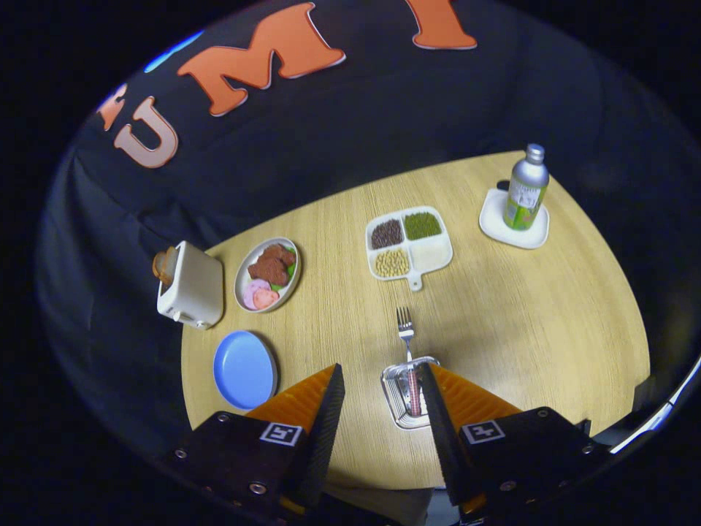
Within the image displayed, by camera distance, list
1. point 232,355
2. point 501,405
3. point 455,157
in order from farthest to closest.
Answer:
point 455,157
point 232,355
point 501,405

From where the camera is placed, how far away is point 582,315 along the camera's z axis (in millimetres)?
237

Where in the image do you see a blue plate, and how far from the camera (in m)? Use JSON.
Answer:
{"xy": [244, 369], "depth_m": 0.439}

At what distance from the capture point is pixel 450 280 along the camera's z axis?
370mm

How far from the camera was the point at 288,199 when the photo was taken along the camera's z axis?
0.769 m

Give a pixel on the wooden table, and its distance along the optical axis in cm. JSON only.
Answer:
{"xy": [530, 329], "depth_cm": 27.3}

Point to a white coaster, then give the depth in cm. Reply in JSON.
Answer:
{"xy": [493, 219], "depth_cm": 38.5}

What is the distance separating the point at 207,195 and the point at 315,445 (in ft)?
2.979

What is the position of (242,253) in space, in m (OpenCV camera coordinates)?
(-0.321, -0.033, 0.657)

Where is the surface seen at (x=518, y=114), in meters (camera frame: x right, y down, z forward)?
(0.415, -0.464, 0.387)

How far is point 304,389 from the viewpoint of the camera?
0.361ft

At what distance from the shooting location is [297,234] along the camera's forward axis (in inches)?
23.49

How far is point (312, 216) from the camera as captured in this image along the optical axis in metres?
0.610

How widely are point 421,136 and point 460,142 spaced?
0.110 metres

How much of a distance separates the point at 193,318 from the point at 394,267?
1.655 feet

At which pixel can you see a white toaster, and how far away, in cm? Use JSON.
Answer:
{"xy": [191, 286], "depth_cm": 48.6}

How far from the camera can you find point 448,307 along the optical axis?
0.349 m

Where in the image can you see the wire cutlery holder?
(397, 394)

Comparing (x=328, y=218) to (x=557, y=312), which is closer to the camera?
(x=557, y=312)

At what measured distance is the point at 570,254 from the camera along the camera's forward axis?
11.41 inches

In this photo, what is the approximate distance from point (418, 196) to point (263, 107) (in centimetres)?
45.9

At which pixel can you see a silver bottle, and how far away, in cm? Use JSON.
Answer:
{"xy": [527, 190], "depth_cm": 25.6}

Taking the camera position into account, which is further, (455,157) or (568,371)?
(455,157)
